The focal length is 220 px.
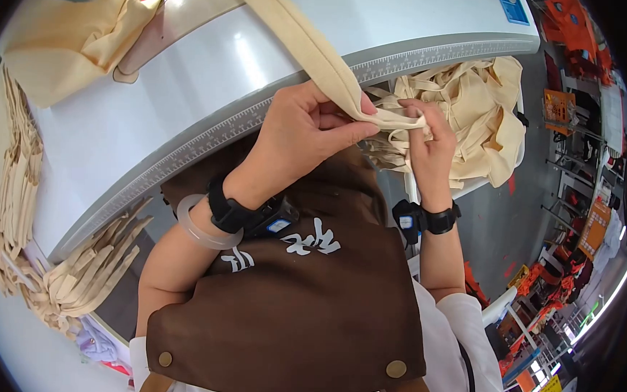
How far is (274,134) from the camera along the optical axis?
0.541ft

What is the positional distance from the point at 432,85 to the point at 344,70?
0.488 m

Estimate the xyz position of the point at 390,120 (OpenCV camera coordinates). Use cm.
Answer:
(7.1, -6.8, 18.6)

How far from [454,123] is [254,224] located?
66.9cm

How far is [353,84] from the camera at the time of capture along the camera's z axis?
0.149 m

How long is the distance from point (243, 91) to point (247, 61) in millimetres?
31

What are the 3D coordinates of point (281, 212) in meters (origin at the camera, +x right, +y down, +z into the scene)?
(-0.032, 0.017, 0.219)

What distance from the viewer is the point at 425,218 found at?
28.6 cm

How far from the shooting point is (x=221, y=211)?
0.187 metres

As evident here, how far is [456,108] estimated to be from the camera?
546mm

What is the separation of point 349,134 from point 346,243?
106mm

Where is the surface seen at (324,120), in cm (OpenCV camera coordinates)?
(1.1, -7.3, 20.7)

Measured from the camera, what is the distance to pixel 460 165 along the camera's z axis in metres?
0.585

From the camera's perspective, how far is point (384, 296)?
158 millimetres

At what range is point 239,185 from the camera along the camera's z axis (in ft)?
0.601

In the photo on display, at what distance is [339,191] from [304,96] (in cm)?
21.4

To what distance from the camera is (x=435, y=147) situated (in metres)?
0.223
